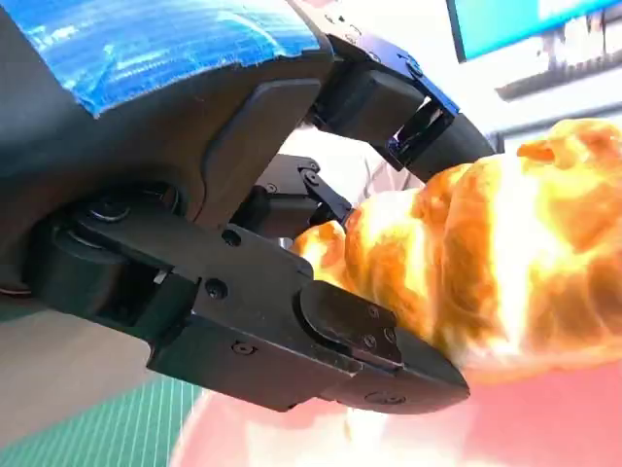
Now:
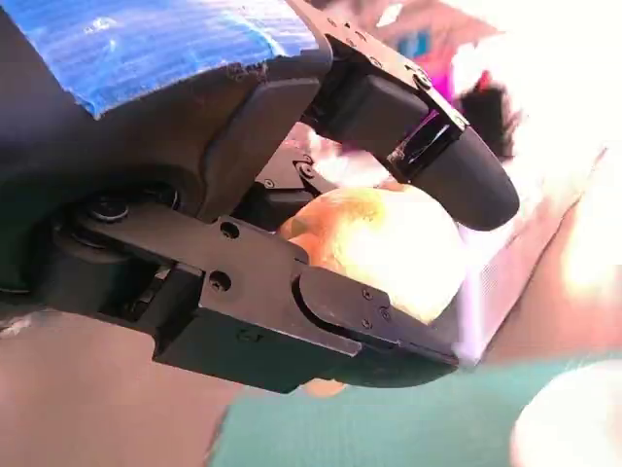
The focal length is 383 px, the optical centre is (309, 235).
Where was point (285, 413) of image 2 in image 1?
[52, 453]
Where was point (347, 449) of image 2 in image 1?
out of view
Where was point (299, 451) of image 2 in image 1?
out of view
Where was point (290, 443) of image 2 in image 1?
out of view
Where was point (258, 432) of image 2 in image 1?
out of view
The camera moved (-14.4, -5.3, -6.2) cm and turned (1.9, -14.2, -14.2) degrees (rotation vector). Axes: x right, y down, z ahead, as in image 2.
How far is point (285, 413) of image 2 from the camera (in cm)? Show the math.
Match in image 1: (52, 453)
Lens distortion: small
With the camera's turn undone = (52, 453) rotated by (-1.9, 14.2, 14.2) degrees = (129, 389)
Shift in x = 129 − 285 = -156 px
Pixels from centre = 129 − 309 = -180 px
Depth = (focal length × move right − pixels from centre × move ahead) / shift = (383 × (-14.4) − (-180) × (-6.2)) / (-156) = (-5515.2 − 1116) / (-156) = -6631.2 / (-156) = 42.5 cm
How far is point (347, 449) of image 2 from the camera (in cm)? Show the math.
Match in image 1: out of view, so can't triangulate
Depth by eye ≈ 35.9 cm
